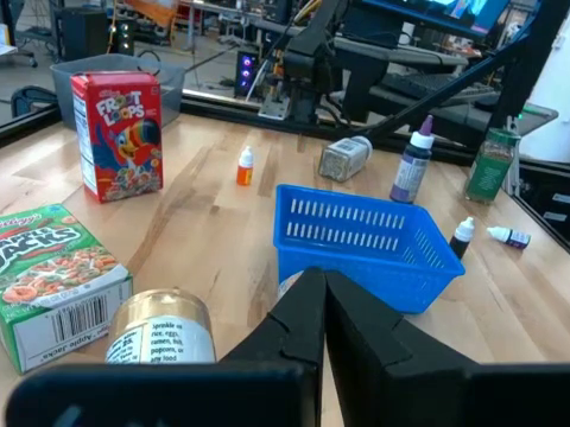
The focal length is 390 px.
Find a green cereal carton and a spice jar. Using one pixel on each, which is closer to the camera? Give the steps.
Green cereal carton: at (45, 278), depth ≈ 25.8 cm
Spice jar: at (494, 158), depth ≈ 59.3 cm
Compare the depths: 25.8 < 59.3
Closer: green cereal carton
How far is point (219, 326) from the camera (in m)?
0.32
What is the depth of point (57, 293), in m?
0.25
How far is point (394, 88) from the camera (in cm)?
93.5
